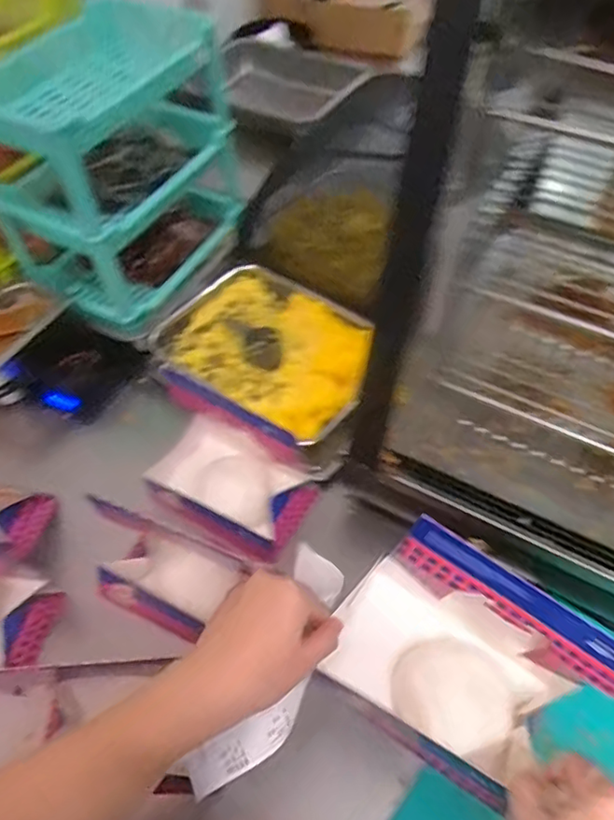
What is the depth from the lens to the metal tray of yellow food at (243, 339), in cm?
85.0
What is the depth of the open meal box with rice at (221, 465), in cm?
69.4
